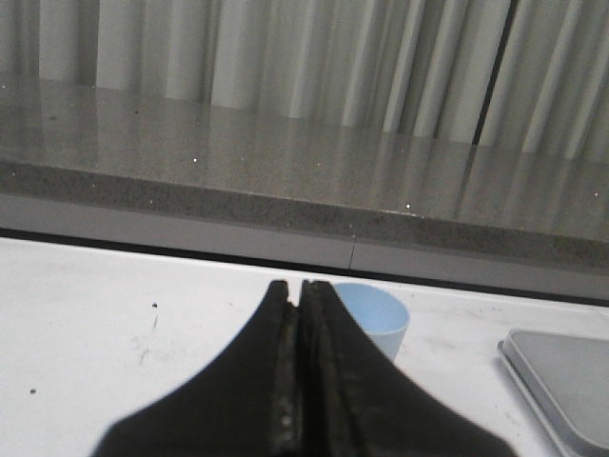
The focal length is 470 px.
the spot at pixel (444, 140) depth	118.1 centimetres
camera-to-spot at pixel (487, 135) distance	120.6 centimetres
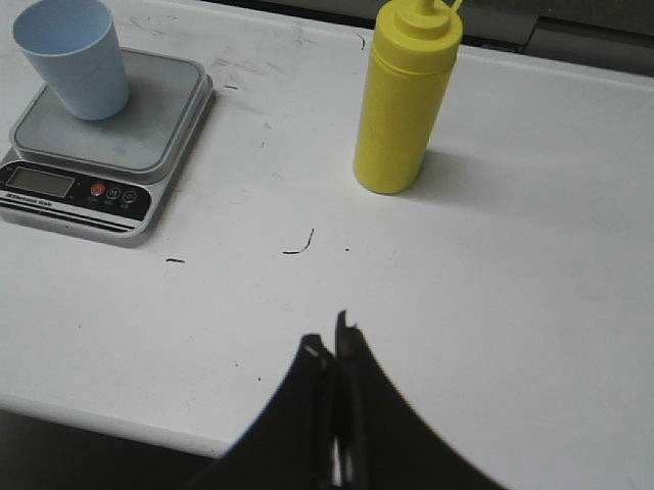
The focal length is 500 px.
the spot at pixel (615, 64) depth	58.0 centimetres
camera-to-spot at pixel (77, 401) distance	36.4 centimetres
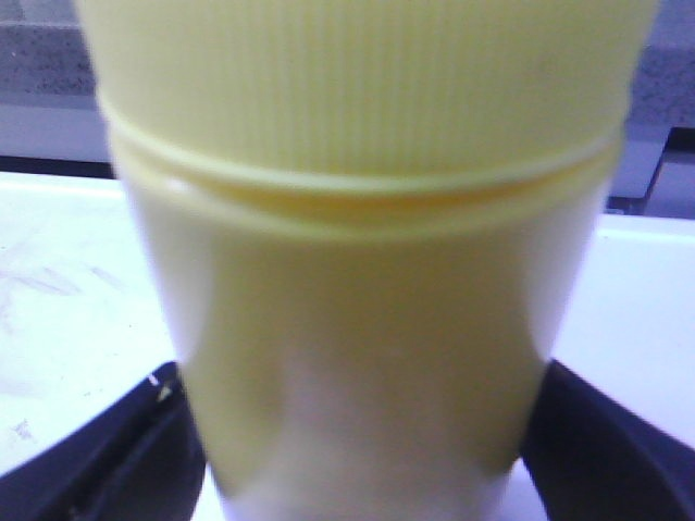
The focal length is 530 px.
the spot at pixel (420, 475) depth	8.3 centimetres
camera-to-spot at pixel (205, 65) distance	6.6 centimetres
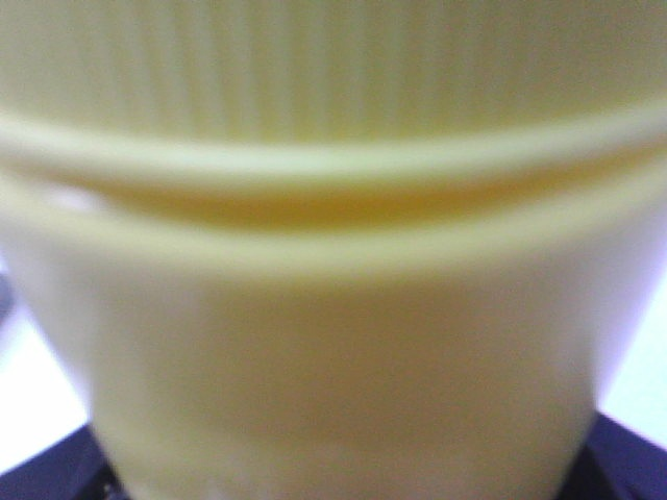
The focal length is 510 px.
the spot at pixel (568, 277) depth	31.9 centimetres
camera-to-spot at pixel (569, 484) distance	6.3 centimetres
